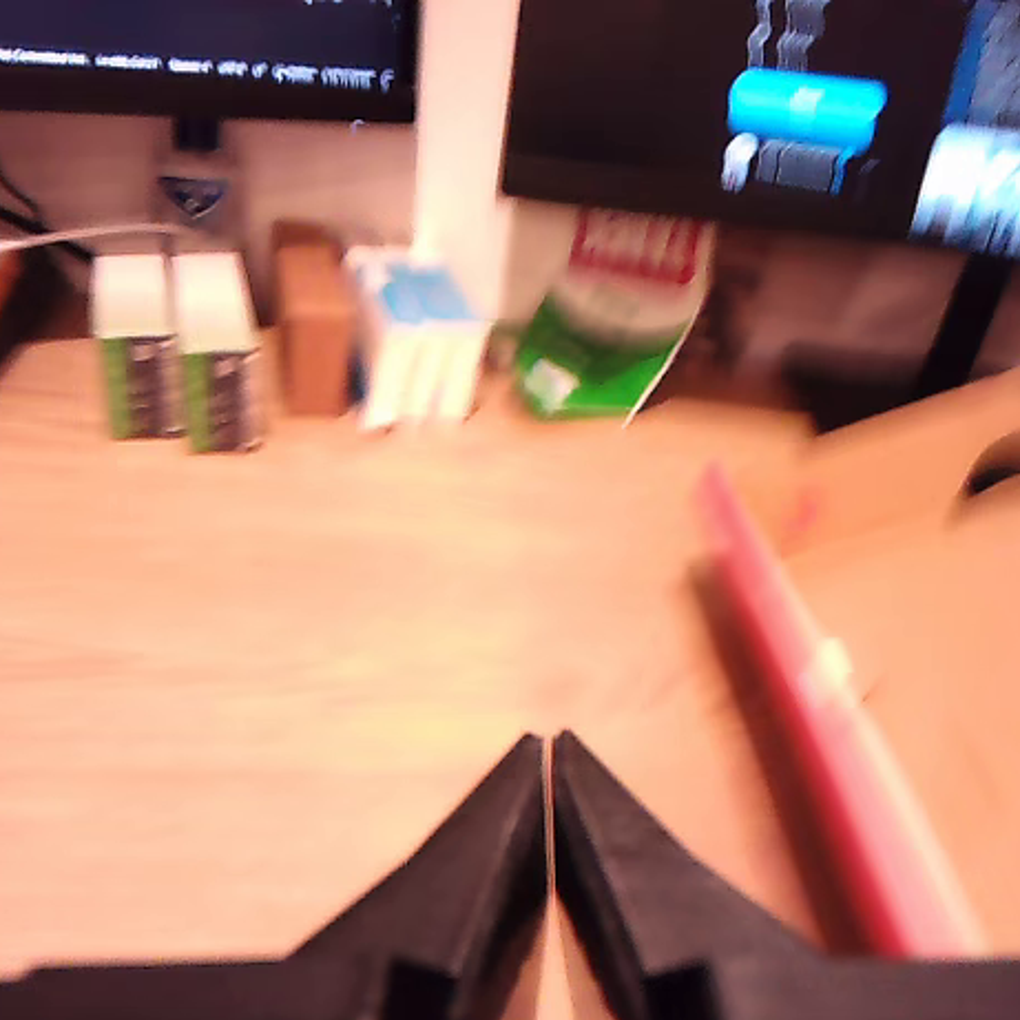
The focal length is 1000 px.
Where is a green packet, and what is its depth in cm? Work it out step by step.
Position in the image: (609, 330)
Opposite edges: (553, 285), (679, 348)
Size in pixels = sqrt((679 - 553)^2 + (348 - 285)^2) = 141 px
Real size: about 7.8 cm
Depth = focal length * real size / size in pixels = 1000 * 7.8 / 141 = 55.3 cm
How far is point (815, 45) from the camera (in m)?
0.435
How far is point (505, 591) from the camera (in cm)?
44.0
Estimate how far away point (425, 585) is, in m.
0.435
